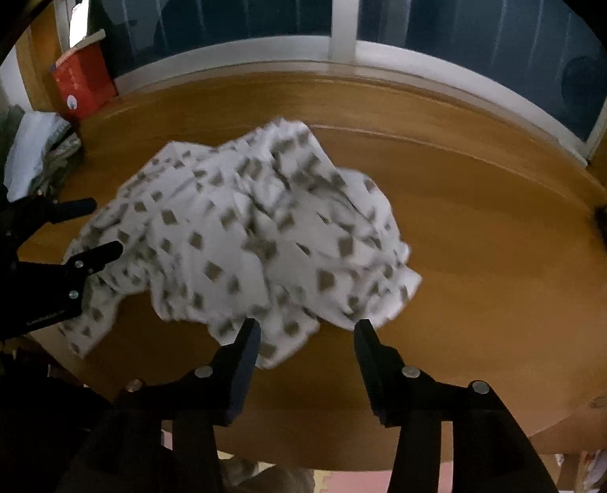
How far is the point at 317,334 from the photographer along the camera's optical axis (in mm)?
197

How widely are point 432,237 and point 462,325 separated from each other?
105 mm

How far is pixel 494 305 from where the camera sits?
20.1 centimetres

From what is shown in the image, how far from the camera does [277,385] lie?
0.17m

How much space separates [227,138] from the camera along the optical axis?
340 mm

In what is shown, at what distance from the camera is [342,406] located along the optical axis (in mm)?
162

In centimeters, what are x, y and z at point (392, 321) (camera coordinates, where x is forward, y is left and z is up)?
(20.1, -8.0, -6.6)

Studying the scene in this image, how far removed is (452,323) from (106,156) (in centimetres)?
66.0

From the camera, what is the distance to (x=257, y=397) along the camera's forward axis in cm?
16.8

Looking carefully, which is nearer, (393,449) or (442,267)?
(393,449)

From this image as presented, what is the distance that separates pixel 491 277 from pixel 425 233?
0.10 m

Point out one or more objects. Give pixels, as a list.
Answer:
- window (342, 39)

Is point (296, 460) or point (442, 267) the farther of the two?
point (442, 267)

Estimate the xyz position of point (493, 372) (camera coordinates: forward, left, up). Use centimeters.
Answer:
(16.2, -18.9, -12.1)

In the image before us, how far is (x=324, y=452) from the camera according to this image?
5.52 inches

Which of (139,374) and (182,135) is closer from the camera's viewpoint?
(139,374)

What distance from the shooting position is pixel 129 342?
188 mm

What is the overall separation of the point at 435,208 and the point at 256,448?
32.1 centimetres
